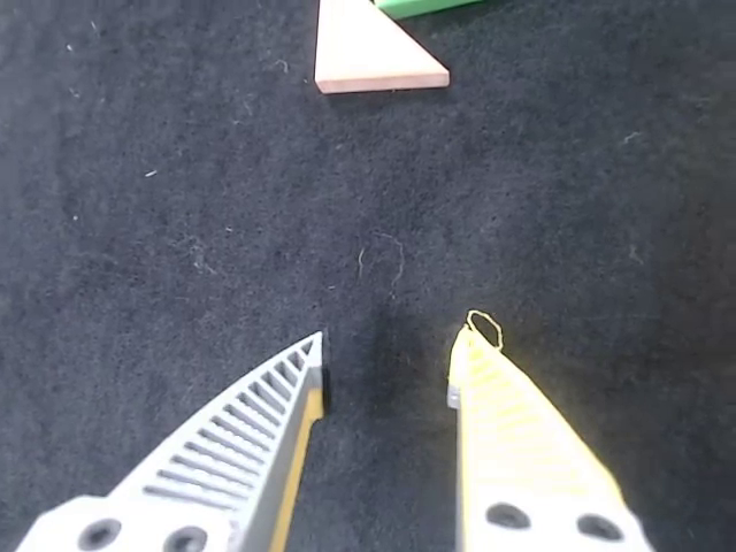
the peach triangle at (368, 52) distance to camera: 14.4 centimetres
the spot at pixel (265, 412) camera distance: 10.9 centimetres
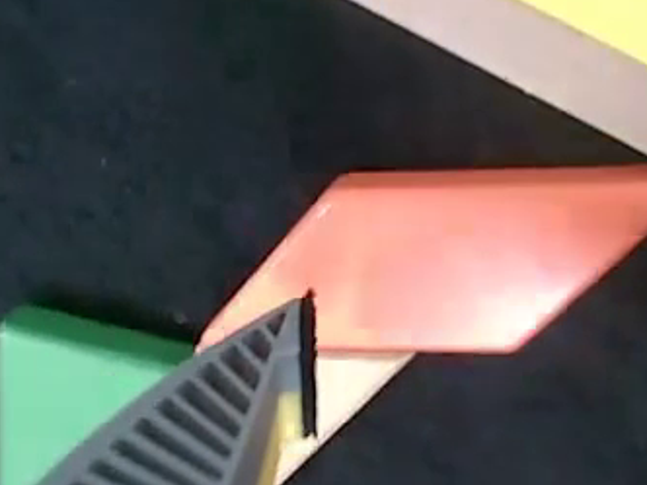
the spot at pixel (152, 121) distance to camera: 13.3 centimetres
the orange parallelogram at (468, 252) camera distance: 12.3 centimetres
